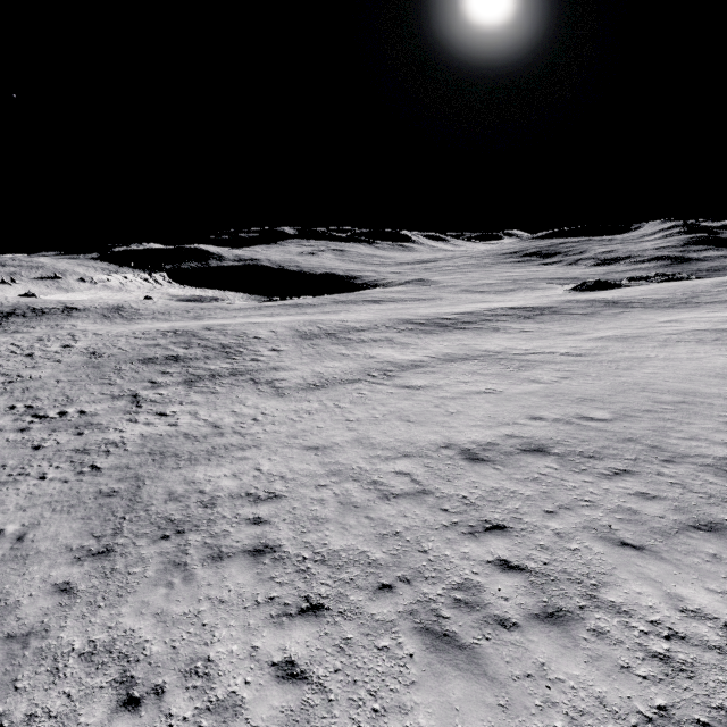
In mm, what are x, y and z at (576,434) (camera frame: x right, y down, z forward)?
(6825, 2275, 11648)

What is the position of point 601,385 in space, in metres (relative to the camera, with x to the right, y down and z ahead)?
(10.43, 0.97, 15.94)

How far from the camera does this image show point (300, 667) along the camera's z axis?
5469mm

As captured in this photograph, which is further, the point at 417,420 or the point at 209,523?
the point at 417,420

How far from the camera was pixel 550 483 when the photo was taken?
30.2 ft

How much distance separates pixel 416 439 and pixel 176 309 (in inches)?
3183

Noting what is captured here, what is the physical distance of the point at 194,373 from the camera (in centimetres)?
2564

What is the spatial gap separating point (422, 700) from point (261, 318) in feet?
186

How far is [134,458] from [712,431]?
1965 centimetres

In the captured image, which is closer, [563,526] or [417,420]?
[563,526]

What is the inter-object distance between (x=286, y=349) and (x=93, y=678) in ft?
86.6

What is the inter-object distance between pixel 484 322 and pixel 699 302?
71.6 feet

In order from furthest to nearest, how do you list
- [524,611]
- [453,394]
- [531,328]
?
[531,328]
[453,394]
[524,611]

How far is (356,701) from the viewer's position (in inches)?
194

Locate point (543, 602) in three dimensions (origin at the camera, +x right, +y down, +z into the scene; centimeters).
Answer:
(298, 395, 601)

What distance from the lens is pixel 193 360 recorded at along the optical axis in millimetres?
28812

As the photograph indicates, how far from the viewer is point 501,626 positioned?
570cm

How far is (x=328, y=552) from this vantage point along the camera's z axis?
7789 millimetres

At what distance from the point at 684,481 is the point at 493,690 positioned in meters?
7.18

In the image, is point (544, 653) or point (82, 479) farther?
point (82, 479)

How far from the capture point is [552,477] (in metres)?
9.45

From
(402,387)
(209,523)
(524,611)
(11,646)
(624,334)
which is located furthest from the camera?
(624,334)

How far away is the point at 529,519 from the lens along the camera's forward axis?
8.00 meters
